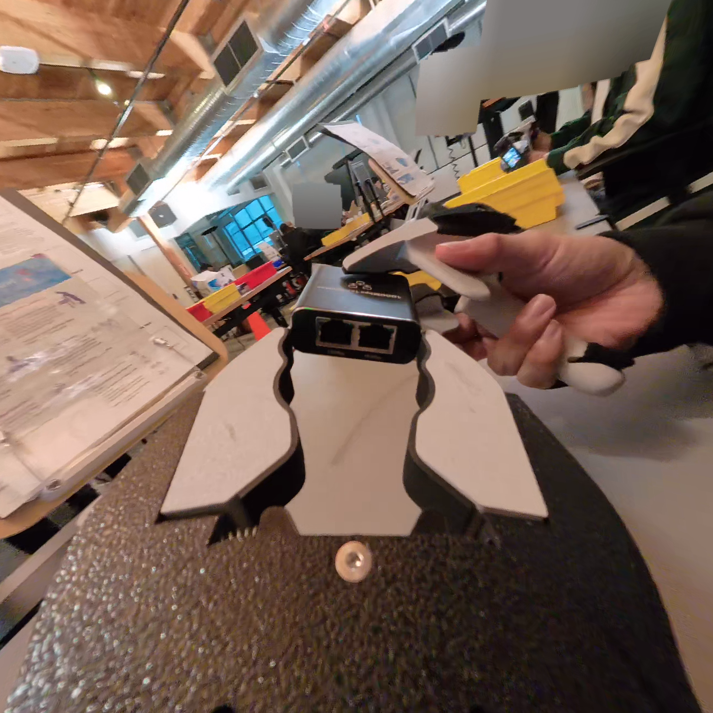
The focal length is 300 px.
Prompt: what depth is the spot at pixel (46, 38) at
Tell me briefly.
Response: It's 2489 millimeters away.

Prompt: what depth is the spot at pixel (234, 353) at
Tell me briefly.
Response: It's 4289 millimeters away.

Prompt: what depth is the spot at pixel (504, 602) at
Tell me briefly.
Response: It's 45 millimeters away.

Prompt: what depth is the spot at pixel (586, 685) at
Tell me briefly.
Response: It's 38 millimeters away.

